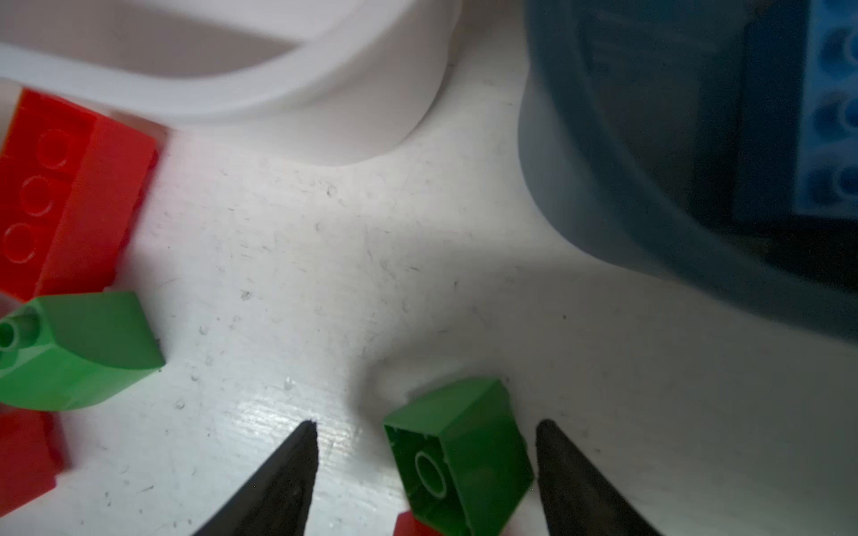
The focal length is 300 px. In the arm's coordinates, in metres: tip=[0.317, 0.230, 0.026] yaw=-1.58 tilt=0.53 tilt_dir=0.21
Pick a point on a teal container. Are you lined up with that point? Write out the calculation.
Teal container: pixel (650, 186)
Spot straight below the gripper: (424, 435)
Error right in the picture ≈ 0.039 m
Error up in the picture ≈ 0.057 m
Picture right, in the arm's axes = (cos(yaw), sin(yaw)) = (cos(-1.58), sin(-1.58)) = (-0.009, -1.000)
Picture up, in the arm's axes = (-sin(yaw), cos(yaw)) = (1.000, -0.009)
Move = error right × picture right + error up × picture up = 0.039 × (-0.009, -1.000) + 0.057 × (1.000, -0.009) = (0.057, -0.040) m
Target = tip + move = (0.317, 0.230) + (0.057, -0.040) = (0.374, 0.190) m
Distance to move = √(0.057² + (-0.040)²) = 0.070 m
Lined up (within 0.02 m)? 0.070 ≥ 0.02, so no
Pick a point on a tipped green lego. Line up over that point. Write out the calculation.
Tipped green lego: pixel (457, 454)
Spot straight below the gripper: (424, 435)
Error right in the picture ≈ 0.011 m
Error up in the picture ≈ 0.002 m
Picture right, in the arm's axes = (cos(yaw), sin(yaw)) = (cos(-1.58), sin(-1.58)) = (-0.009, -1.000)
Picture up, in the arm's axes = (-sin(yaw), cos(yaw)) = (1.000, -0.009)
Move = error right × picture right + error up × picture up = 0.011 × (-0.009, -1.000) + 0.002 × (1.000, -0.009) = (0.002, -0.011) m
Target = tip + move = (0.317, 0.230) + (0.002, -0.011) = (0.319, 0.219) m
Distance to move = √(0.002² + (-0.011)²) = 0.011 m
Lined up before the move (within 0.02 m)? 0.011 < 0.02, so yes
